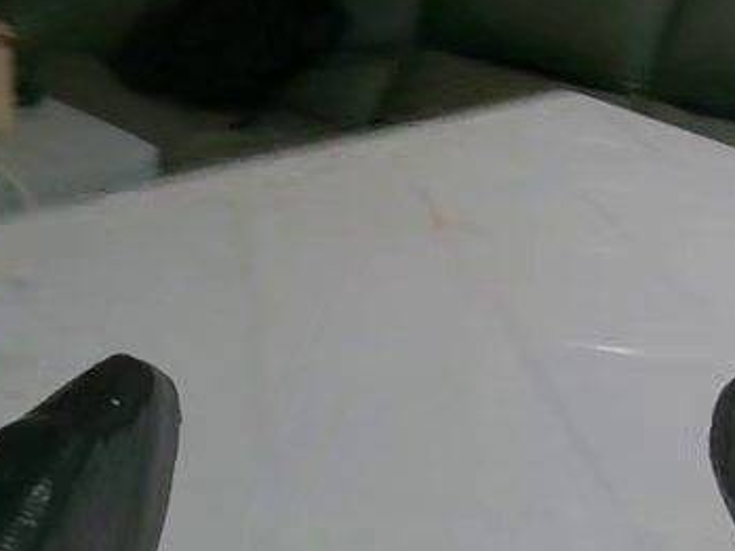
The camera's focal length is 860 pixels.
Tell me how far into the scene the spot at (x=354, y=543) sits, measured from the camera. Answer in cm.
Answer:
Roughly 23.5 centimeters.
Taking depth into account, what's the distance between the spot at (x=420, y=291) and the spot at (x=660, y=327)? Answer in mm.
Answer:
Roughly 114 millimeters.
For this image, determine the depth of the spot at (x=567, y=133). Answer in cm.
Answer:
Roughly 78.3 centimeters.
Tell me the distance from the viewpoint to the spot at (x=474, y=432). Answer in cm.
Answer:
Roughly 29.4 centimeters.
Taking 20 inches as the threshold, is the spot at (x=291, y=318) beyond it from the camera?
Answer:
No.
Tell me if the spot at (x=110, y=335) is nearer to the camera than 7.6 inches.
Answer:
No.
